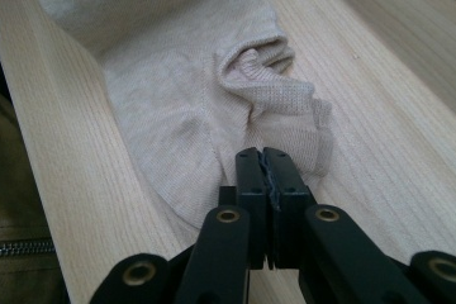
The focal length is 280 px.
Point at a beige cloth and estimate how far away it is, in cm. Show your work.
Position in the image: (193, 56)
Endpoints: (119, 125), (282, 32)
Size in the image = √((282 - 119)² + (125 - 32)²) = 188 px
Physical size ≈ 8.5 cm
Distance from the camera = focal length × physical size / size in the image = 280 × 8.5 / 188 = 12.7 cm
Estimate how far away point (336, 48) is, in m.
0.135
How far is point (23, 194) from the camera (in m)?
0.161
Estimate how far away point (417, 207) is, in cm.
10.8
